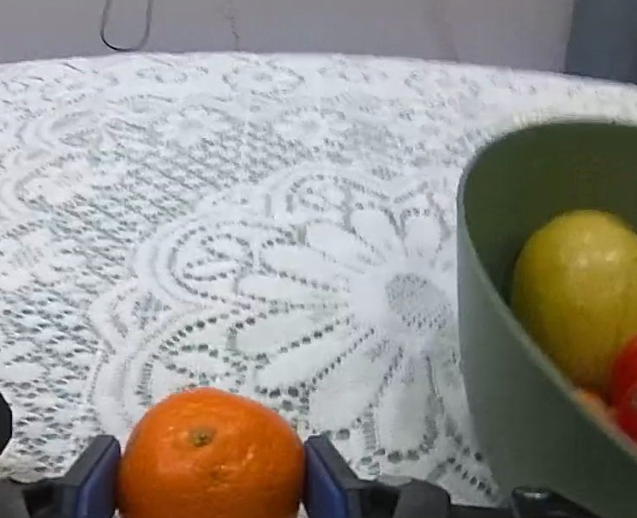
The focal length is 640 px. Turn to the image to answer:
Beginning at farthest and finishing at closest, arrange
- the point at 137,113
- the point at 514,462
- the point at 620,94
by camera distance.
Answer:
the point at 620,94, the point at 137,113, the point at 514,462

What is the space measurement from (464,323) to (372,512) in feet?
0.269

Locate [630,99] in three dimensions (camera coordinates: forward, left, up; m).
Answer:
(0.508, -0.279, 0.141)

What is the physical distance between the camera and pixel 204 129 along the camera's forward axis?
15.49 inches

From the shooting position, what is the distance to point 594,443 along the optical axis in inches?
4.54

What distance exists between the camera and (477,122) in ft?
1.404

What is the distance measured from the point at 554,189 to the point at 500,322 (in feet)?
0.373

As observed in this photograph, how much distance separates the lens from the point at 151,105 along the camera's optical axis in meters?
0.420

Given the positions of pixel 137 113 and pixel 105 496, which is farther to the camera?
pixel 137 113

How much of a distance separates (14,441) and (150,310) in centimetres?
7.9

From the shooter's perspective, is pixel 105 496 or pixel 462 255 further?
pixel 462 255

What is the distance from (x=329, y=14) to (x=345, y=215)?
1.401 m

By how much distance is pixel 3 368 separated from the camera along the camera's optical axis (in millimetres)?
220

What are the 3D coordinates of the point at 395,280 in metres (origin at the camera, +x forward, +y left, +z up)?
(0.276, -0.033, -0.009)

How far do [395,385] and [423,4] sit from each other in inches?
60.50

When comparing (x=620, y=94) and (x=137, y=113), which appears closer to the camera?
(x=137, y=113)

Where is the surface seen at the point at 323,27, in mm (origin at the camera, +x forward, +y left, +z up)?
(1597, -27, 600)

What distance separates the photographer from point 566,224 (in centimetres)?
21.3

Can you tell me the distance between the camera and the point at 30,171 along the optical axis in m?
0.343

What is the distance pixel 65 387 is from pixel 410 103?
0.316 metres

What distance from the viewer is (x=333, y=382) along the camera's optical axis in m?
0.226

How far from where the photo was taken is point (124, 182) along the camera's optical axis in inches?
13.26

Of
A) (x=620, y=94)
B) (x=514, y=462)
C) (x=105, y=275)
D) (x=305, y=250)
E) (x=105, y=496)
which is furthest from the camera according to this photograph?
(x=620, y=94)
